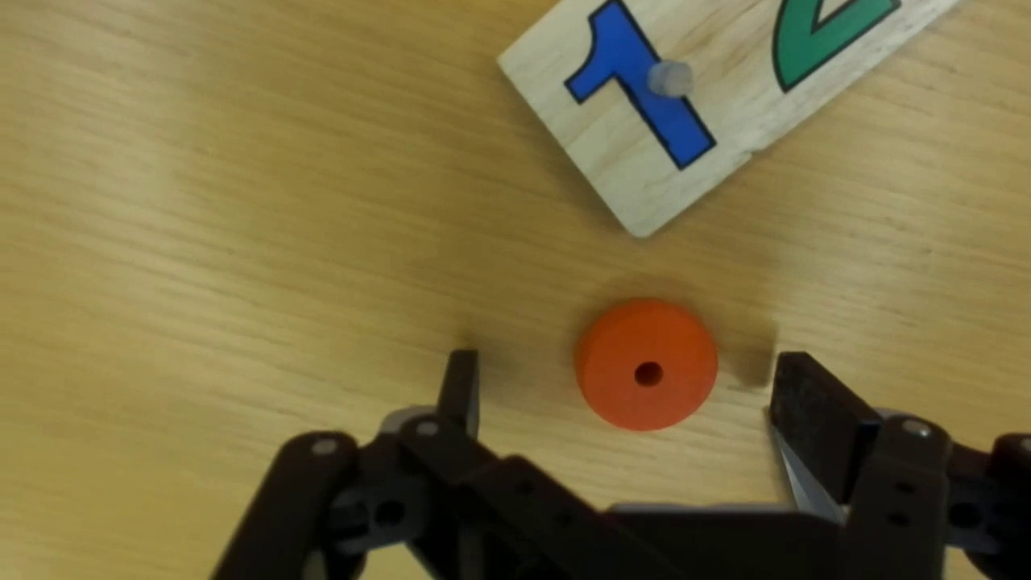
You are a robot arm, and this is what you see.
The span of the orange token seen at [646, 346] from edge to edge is 3.7 cm.
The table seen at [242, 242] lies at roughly 15.0 cm from the camera.
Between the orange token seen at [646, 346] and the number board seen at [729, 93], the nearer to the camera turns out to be the number board.
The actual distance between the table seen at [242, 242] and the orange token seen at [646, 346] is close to 10.7 cm.
